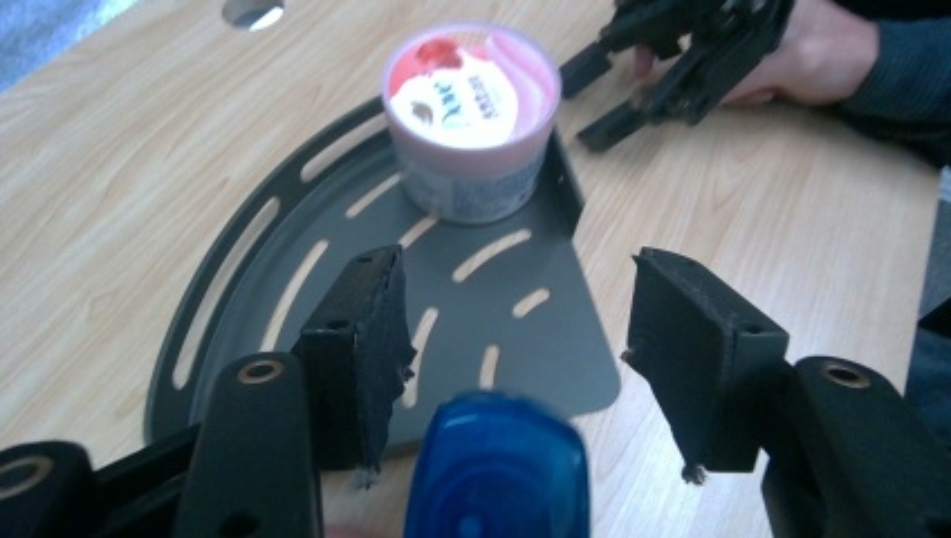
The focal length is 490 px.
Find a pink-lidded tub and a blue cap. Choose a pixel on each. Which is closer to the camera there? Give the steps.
Pink-lidded tub: pixel (469, 79), depth ≈ 26.0 cm
Blue cap: pixel (501, 478), depth ≈ 8.7 cm
Comparison: 8.7 < 26.0
Answer: blue cap
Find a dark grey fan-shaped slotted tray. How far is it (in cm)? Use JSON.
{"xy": [503, 317], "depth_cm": 27.6}
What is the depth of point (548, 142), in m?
0.297
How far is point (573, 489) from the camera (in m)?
0.086
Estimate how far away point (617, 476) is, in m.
0.240
